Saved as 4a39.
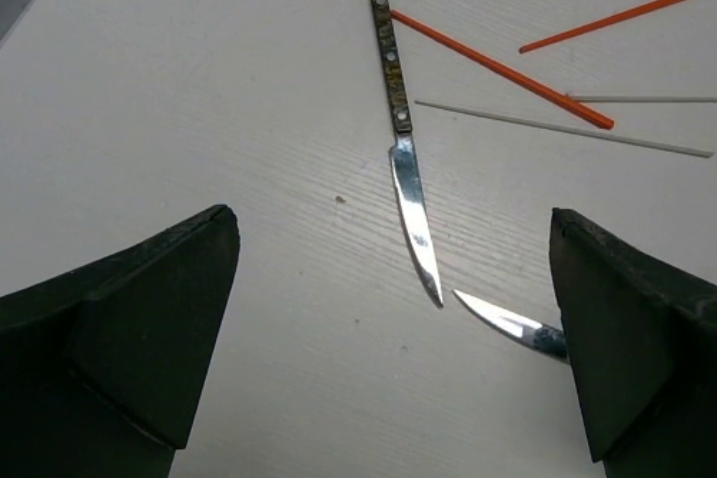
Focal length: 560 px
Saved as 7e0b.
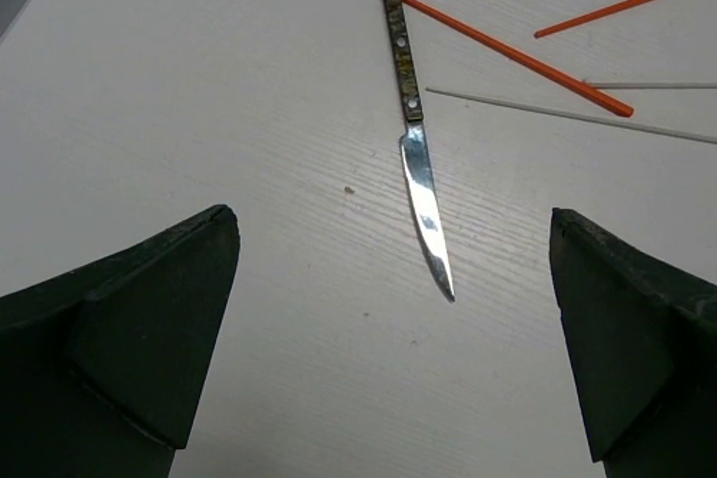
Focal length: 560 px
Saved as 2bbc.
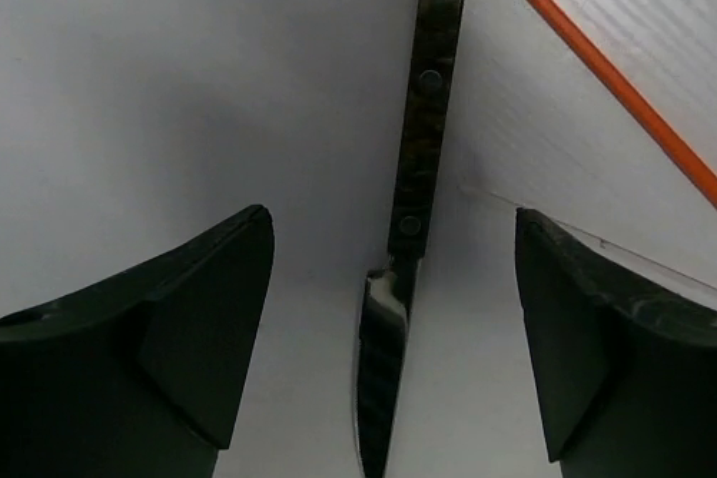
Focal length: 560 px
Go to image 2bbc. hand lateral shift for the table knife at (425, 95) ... Right: 0.01 m.
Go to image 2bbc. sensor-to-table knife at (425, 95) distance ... 0.16 m.
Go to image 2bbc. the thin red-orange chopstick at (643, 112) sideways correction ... Right: 0.07 m.
